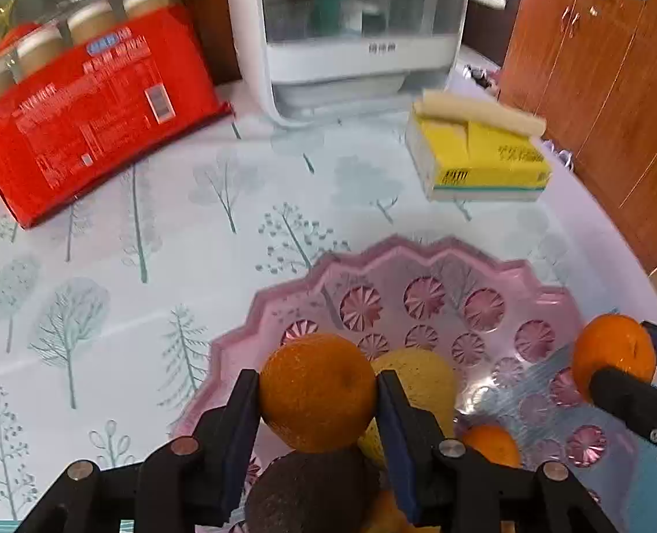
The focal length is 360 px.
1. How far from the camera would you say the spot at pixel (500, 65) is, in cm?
It's 214.5 cm away.
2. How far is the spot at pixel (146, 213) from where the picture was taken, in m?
0.323 m from the camera.
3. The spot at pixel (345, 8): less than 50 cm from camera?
yes
